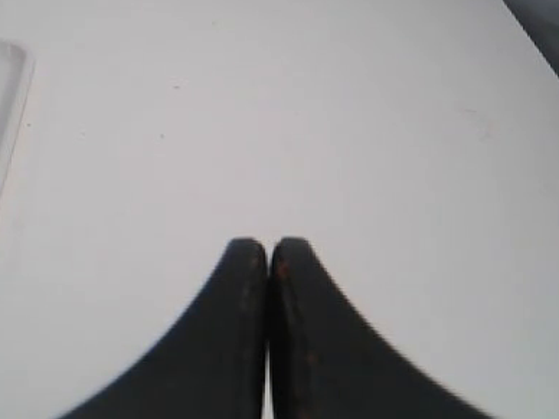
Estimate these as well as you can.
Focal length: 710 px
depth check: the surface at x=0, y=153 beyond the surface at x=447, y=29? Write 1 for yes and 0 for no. 0
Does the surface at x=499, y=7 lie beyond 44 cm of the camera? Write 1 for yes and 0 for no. 1
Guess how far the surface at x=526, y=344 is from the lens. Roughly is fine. about 36 cm
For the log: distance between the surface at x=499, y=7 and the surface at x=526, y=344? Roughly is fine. about 40 cm
